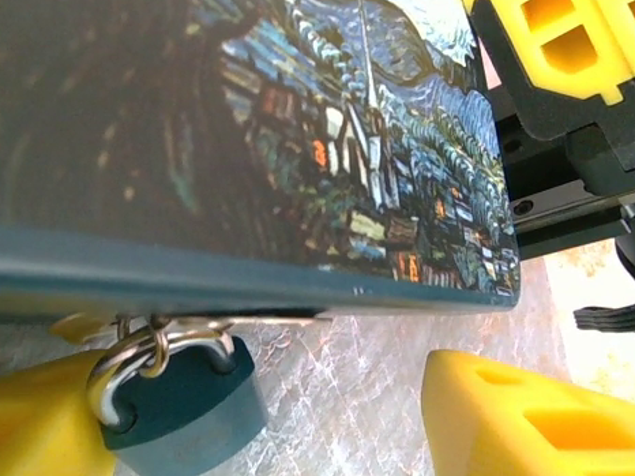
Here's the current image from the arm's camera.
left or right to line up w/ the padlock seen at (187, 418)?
Pretty sure it's left.
